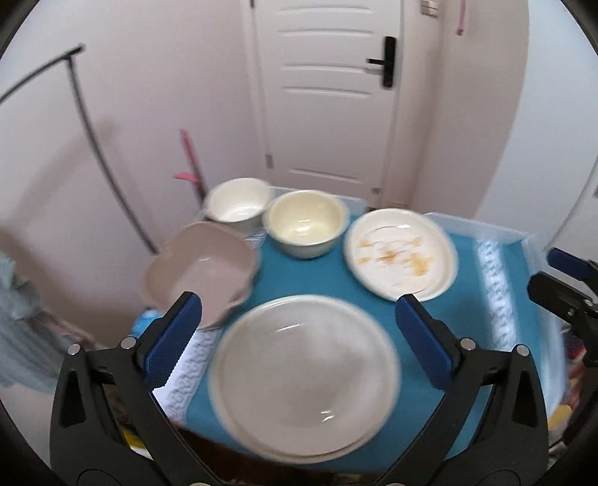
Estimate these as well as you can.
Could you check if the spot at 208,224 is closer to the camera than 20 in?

Yes

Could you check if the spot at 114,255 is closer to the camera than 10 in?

No

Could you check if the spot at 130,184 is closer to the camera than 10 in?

No

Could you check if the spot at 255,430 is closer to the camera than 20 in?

Yes

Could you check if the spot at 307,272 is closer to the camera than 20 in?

Yes

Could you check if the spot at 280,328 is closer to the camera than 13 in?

Yes

